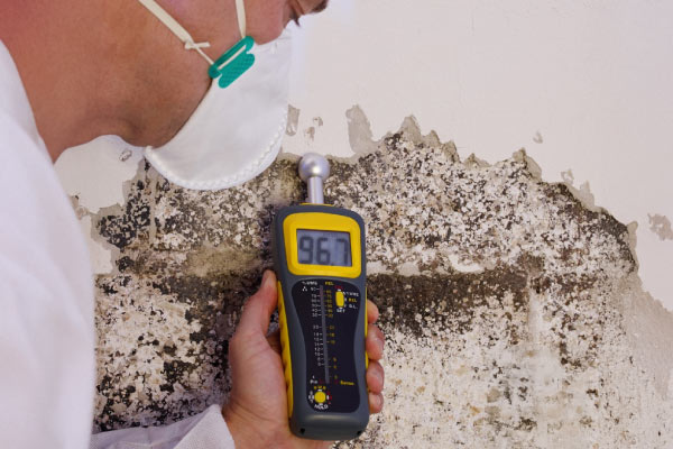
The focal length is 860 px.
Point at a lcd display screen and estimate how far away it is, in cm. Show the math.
Position in the image: (323, 247)
Opposite edges: (296, 243), (351, 254)
Apparent span = √((351 − 296)² + (254 − 243)²) = 56 px
True span ≈ 4.0 cm
Distance from the camera = focal length × true span / apparent span = 860 × 4.0 / 56 = 61.4 cm
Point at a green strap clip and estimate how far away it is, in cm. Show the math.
Position in the image: (233, 63)
Opposite edges: (218, 84), (254, 40)
Apparent span = √((254 − 218)² + (84 − 40)²) = 57 px
True span ≈ 3.8 cm
Distance from the camera = focal length × true span / apparent span = 860 × 3.8 / 57 = 57.3 cm
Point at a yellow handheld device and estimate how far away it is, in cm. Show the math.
Position in the image: (321, 312)
Opposite edges: (312, 153), (330, 438)
Apparent span = √((330 − 312)² + (438 − 153)²) = 286 px
True span ≈ 20.3 cm
Distance from the camera = focal length × true span / apparent span = 860 × 20.3 / 286 = 61.0 cm
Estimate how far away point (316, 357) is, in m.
0.602
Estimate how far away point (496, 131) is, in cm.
69.6
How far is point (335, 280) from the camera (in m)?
0.622
